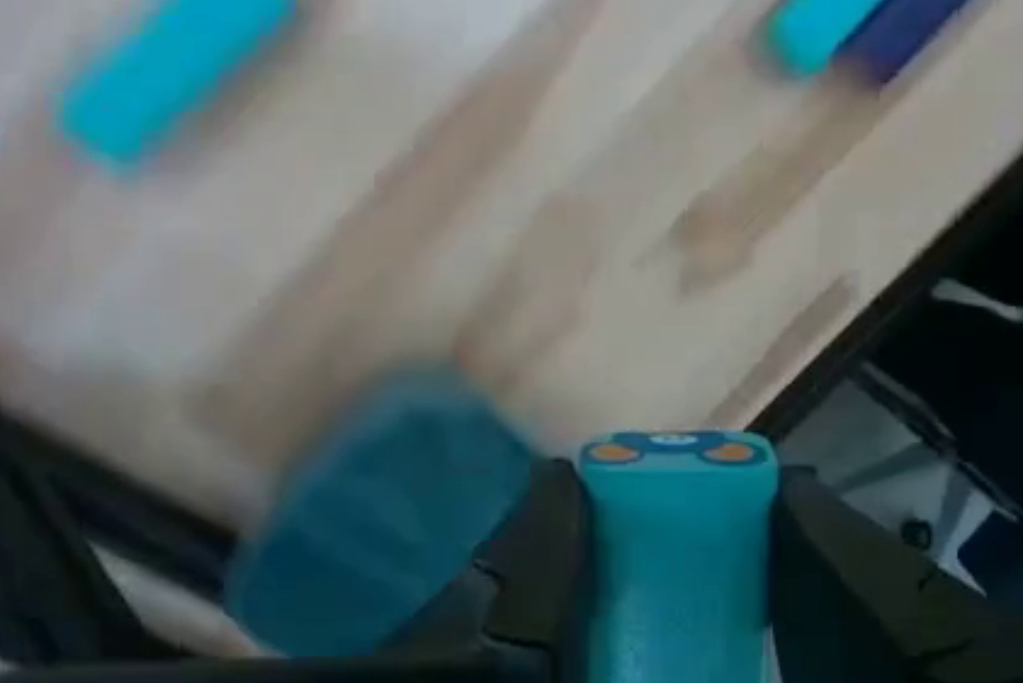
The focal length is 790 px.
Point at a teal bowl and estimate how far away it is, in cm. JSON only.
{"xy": [377, 523], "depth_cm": 26.7}
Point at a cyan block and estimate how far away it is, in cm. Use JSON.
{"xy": [671, 586], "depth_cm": 9.3}
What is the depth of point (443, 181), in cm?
27.2
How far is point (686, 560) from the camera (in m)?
0.093
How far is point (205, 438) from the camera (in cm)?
28.2
